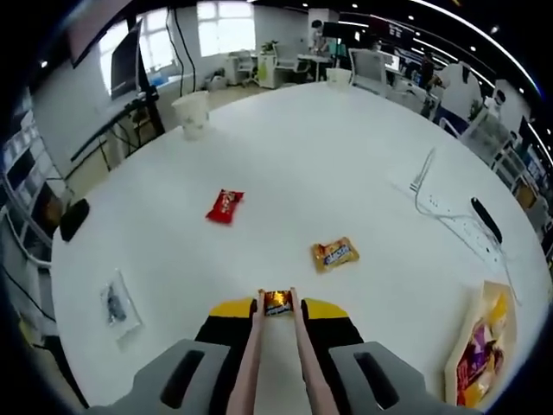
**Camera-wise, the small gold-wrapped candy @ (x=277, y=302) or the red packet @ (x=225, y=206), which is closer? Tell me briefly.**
The small gold-wrapped candy is nearer the lens.

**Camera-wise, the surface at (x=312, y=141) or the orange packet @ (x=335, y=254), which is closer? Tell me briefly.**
The orange packet @ (x=335, y=254) is nearer the lens.

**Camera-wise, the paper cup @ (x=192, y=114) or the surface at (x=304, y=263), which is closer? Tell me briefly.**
The surface at (x=304, y=263) is nearer the lens.

